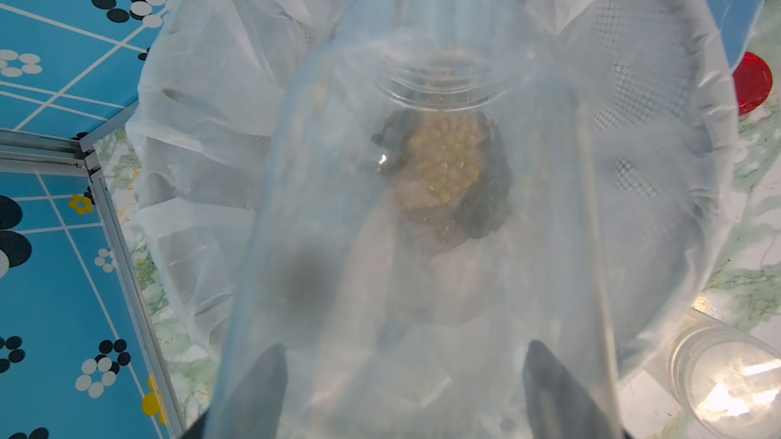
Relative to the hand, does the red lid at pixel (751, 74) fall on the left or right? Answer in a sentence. To center on the red lid at pixel (751, 74), the arm must translate right.
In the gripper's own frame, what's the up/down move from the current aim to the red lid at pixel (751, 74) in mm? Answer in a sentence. In the tool frame, the up-or-down offset from the tool line to the red lid at pixel (751, 74) is 31 millimeters up.
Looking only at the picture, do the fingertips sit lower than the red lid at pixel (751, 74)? Yes.
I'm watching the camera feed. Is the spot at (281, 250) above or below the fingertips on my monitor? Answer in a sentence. The spot at (281, 250) appears above the fingertips in the camera image.
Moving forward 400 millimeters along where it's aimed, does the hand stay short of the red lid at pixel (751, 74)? No.
